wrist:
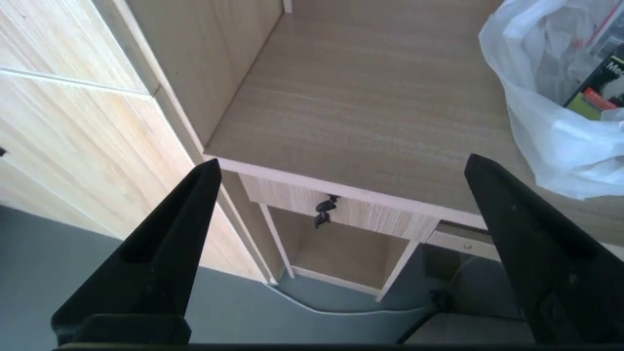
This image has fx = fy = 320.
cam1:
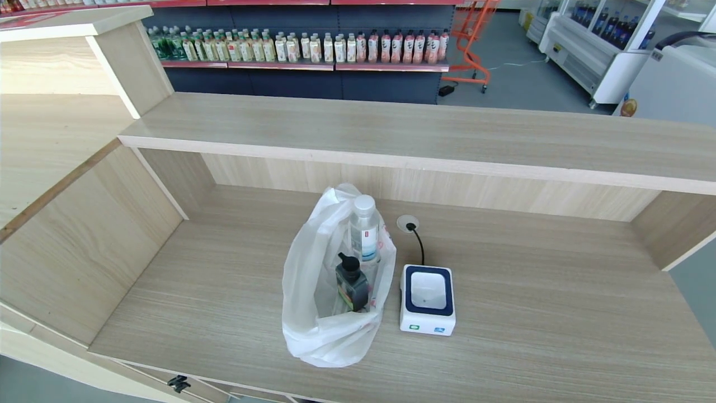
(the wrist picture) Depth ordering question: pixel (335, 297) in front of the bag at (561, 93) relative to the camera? no
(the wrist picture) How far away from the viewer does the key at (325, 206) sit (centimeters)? 43.3 cm
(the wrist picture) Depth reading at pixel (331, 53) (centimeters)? 52.2 cm
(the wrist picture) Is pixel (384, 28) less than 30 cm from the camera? no
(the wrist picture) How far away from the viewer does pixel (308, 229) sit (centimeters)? 101.6 cm
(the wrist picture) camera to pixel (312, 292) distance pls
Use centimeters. 104.6 cm
